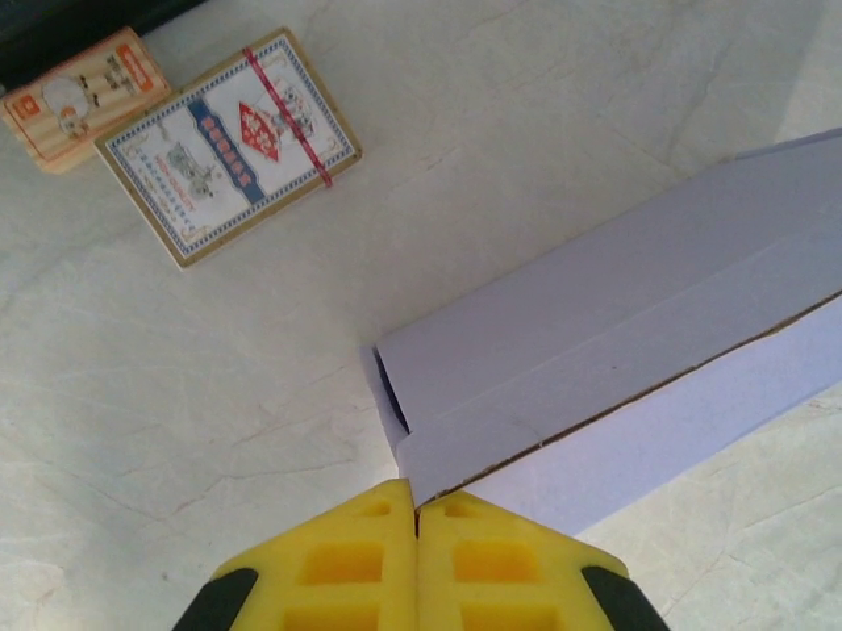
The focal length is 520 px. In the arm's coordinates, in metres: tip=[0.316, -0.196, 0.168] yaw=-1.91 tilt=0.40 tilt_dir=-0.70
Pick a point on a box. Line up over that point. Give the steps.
Box: at (57, 115)
Where the gripper would land: (367, 369)
Error right in the picture ≈ -0.118 m
Error up in the picture ≈ 0.106 m
Picture right, in the arm's axes = (cos(yaw), sin(yaw)) = (cos(-1.91), sin(-1.91)) = (-0.333, -0.943)
Picture up, in the arm's axes = (-sin(yaw), cos(yaw)) = (0.943, -0.333)
Move = error right × picture right + error up × picture up = -0.118 × (-0.333, -0.943) + 0.106 × (0.943, -0.333) = (0.139, 0.076) m
New position = tip + move = (0.316, -0.196) + (0.139, 0.076) = (0.455, -0.120) m
Distance to move = √(0.139² + 0.076²) = 0.158 m
Lined up to begin with (within 0.02 m)? 0.158 ≥ 0.02, so no
